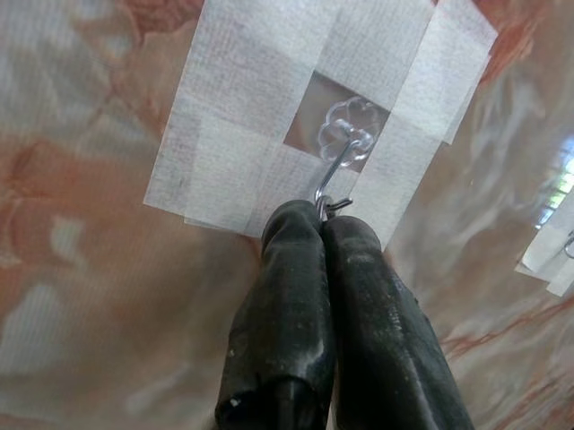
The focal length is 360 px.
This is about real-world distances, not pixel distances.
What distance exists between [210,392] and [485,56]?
0.558ft

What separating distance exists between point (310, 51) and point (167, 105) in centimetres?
4.2

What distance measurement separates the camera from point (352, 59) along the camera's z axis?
0.351 ft

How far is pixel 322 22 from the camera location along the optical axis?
98 mm

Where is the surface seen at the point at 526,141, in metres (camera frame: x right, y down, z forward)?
(0.111, -0.031, 0.167)

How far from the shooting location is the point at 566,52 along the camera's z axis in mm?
149

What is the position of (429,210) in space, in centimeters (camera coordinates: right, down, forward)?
(6.3, 0.0, 15.8)

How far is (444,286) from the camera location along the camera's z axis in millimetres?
193

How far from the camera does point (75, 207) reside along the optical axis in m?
0.094

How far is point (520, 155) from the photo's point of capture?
17.0 cm

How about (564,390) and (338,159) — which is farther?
(564,390)

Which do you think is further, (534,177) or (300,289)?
(534,177)

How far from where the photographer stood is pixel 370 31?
10.5 centimetres

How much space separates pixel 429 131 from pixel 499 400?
0.288m

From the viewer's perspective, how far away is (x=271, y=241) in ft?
0.321

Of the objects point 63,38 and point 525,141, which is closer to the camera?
point 63,38

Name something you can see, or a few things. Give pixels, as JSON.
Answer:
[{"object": "clear plastic flower-shaped hook", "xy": [349, 138]}]

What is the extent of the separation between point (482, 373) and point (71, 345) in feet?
0.903
